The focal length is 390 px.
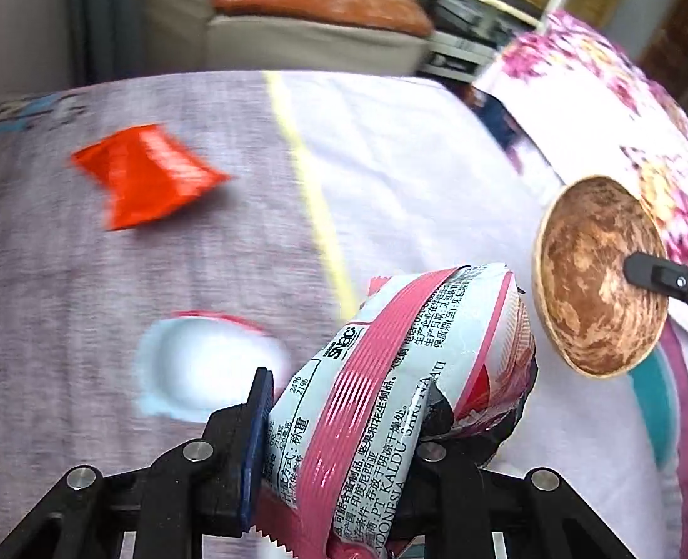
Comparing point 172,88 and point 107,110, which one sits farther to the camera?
point 172,88

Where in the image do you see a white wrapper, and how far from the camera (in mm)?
[202, 362], 177 mm

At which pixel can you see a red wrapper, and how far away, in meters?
(147, 180), 0.210 meters

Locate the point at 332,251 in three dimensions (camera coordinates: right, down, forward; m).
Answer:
(-0.007, -0.019, 0.254)

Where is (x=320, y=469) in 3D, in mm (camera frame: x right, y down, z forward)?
(-5, 41, 77)

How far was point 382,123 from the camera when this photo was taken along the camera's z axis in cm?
35.2

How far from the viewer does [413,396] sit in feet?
0.260

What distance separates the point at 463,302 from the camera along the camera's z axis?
9.4 cm

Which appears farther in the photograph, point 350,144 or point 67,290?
point 350,144

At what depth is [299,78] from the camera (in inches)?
14.18

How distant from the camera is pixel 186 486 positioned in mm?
63

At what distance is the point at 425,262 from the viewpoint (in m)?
0.271

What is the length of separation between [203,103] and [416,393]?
1.046ft

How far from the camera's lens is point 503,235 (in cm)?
31.7

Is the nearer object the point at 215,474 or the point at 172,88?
the point at 215,474

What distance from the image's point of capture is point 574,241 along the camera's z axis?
186 millimetres

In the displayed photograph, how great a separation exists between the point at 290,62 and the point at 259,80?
2.356 ft

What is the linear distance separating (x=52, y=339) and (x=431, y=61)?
1521 mm

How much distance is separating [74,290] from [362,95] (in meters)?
0.328
